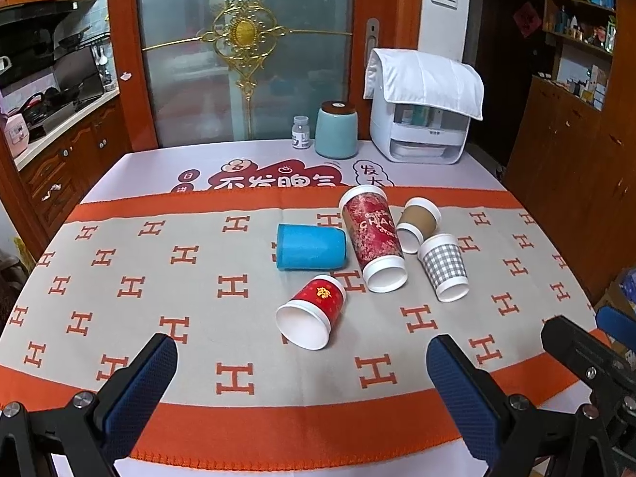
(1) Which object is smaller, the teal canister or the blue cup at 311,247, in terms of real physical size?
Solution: the blue cup
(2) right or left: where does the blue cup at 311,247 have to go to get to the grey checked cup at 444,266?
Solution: right
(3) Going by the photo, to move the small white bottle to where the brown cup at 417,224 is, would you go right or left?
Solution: right
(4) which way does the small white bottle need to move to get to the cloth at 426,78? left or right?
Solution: right
